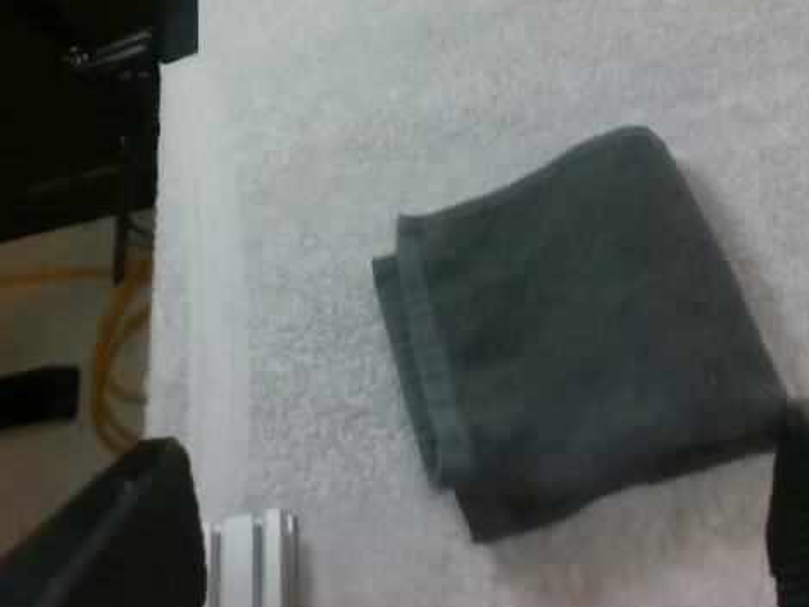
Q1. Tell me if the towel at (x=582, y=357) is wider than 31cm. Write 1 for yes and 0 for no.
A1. 0

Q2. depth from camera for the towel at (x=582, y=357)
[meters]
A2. That's 0.432m.

